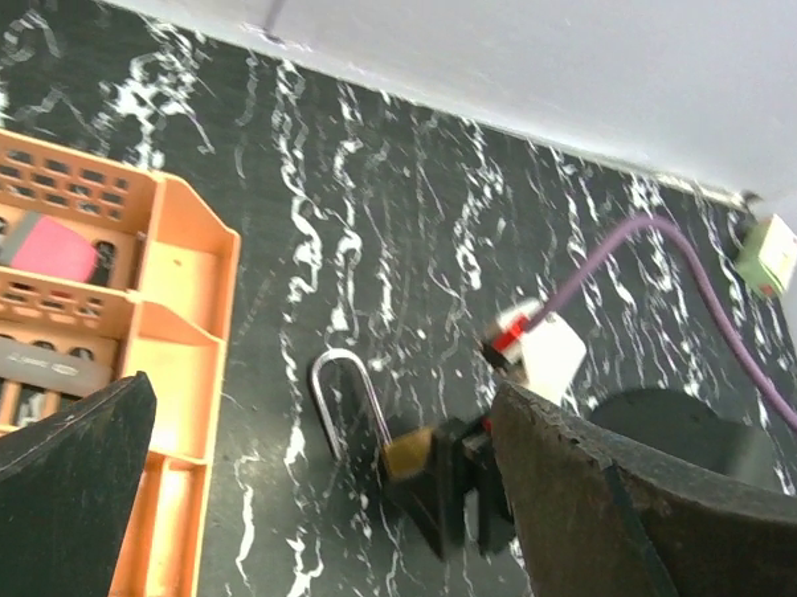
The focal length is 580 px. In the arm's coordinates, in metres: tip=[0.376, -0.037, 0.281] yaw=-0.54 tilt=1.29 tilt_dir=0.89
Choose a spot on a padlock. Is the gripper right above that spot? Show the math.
Padlock: pixel (411, 452)
Going straight down, the gripper lands at: (163, 473)
Offset right in the picture ≈ 0.185 m
Offset up in the picture ≈ 0.029 m
Picture right, in the arm's axes = (cos(yaw), sin(yaw)) = (cos(-0.54), sin(-0.54)) = (0.858, -0.514)
Picture up, in the arm's axes = (-sin(yaw), cos(yaw)) = (0.514, 0.858)
Move = offset right × picture right + offset up × picture up = 0.185 × (0.858, -0.514) + 0.029 × (0.514, 0.858) = (0.174, -0.070) m
Goal = tip + move = (0.376, -0.037) + (0.174, -0.070) = (0.550, -0.107) m
Distance to move = √(0.174² + (-0.070)²) = 0.188 m
Lined up (within 0.02 m)? 0.188 ≥ 0.02, so no
